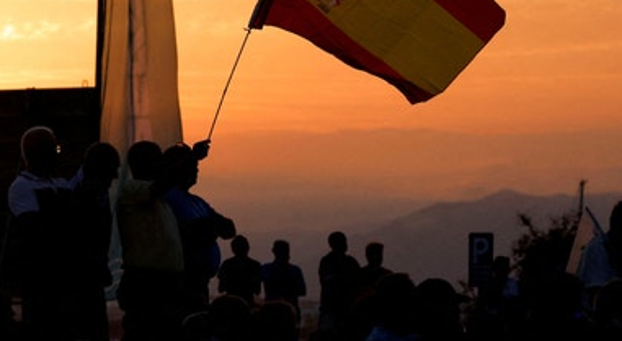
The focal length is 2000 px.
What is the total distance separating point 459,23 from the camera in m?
15.6

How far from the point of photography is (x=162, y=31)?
17831mm

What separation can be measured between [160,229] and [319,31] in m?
3.37

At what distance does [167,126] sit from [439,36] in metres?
3.06

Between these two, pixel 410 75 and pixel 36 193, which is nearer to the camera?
pixel 36 193

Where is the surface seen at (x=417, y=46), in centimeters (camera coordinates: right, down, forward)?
(82, -97, 1563)

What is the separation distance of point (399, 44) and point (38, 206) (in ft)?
13.7

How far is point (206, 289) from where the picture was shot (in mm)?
14033

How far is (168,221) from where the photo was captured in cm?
1272

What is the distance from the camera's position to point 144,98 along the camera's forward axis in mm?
17680

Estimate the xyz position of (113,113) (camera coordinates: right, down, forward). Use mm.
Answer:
(-1762, -509, 17773)

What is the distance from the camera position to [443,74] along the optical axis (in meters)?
15.7

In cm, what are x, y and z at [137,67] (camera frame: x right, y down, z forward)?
(-153, -91, 1764)

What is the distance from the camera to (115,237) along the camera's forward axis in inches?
644

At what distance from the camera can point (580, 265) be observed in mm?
13586

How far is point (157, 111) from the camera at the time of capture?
17.6 m

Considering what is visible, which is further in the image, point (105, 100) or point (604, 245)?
point (105, 100)

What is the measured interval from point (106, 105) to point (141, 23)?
31.6 inches

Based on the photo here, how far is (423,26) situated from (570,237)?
19.4 metres

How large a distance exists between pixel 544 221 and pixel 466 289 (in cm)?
614
